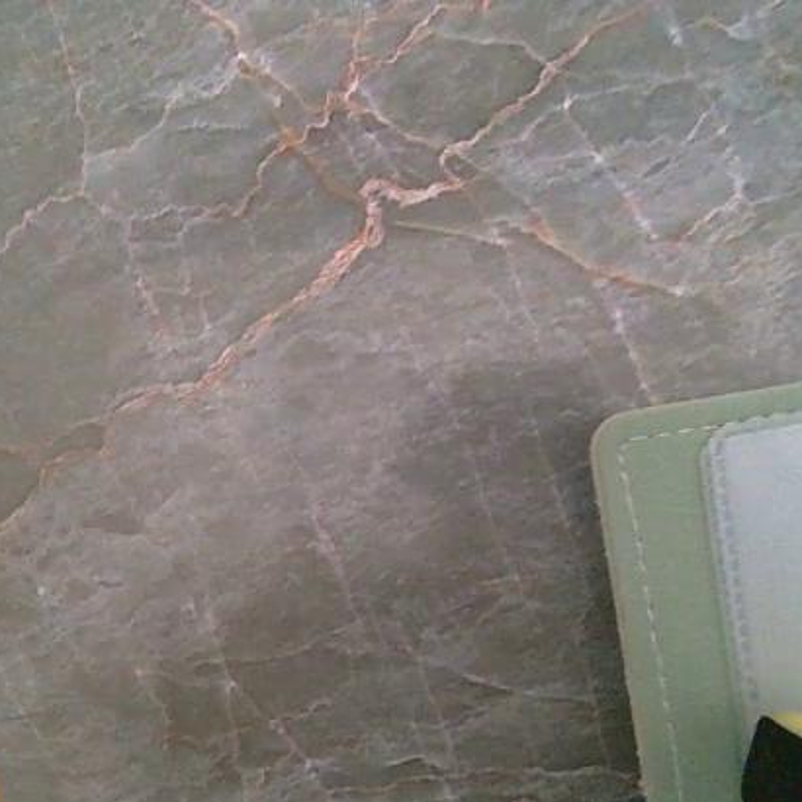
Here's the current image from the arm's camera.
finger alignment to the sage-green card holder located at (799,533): Right: 5.7 cm, then up: 2.1 cm
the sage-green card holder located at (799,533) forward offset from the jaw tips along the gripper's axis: 1.9 cm
